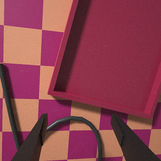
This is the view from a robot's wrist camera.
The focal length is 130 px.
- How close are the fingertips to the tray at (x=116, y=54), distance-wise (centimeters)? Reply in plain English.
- Measured at the fingertips, my distance to the tray is 12.0 cm.
